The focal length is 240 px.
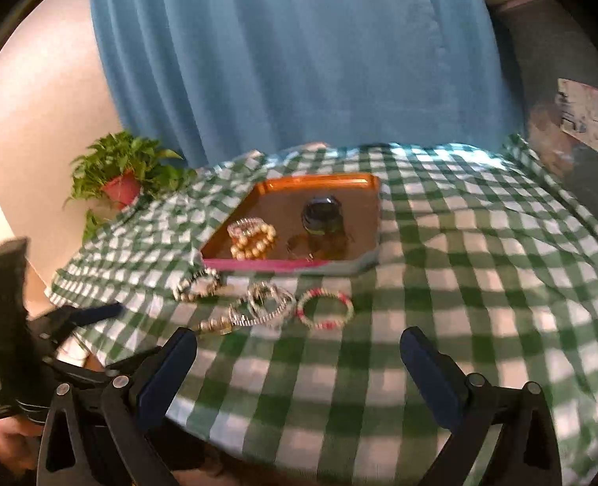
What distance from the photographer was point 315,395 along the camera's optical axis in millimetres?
162

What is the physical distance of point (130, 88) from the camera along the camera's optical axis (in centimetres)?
58.1

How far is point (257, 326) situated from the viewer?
231 mm

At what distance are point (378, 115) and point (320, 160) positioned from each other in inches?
7.51

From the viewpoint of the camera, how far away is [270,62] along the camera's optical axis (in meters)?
0.510

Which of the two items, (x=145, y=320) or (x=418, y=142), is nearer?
(x=145, y=320)

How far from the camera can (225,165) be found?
710mm

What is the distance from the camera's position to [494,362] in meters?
0.132

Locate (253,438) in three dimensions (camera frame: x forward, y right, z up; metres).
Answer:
(0.138, -0.035, -0.149)

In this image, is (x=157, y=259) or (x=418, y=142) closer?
(x=157, y=259)

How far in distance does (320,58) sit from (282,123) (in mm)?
221

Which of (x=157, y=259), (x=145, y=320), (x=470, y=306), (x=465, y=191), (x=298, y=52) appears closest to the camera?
(x=470, y=306)

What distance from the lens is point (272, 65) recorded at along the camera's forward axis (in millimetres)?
516

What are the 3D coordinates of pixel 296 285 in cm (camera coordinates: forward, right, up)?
(26.1, -0.3, -4.6)

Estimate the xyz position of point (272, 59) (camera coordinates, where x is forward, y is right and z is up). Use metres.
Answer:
(0.505, -0.070, 0.490)

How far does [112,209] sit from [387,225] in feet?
2.767

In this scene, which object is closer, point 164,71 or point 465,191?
point 465,191

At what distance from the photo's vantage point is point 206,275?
12.38 inches

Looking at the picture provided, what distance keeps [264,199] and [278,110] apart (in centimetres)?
29.9

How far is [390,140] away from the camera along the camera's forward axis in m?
0.522

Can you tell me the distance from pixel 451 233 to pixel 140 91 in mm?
976

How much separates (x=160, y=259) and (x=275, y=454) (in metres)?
0.367

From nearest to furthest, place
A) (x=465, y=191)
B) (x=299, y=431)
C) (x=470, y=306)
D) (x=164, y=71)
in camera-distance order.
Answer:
(x=299, y=431)
(x=470, y=306)
(x=465, y=191)
(x=164, y=71)
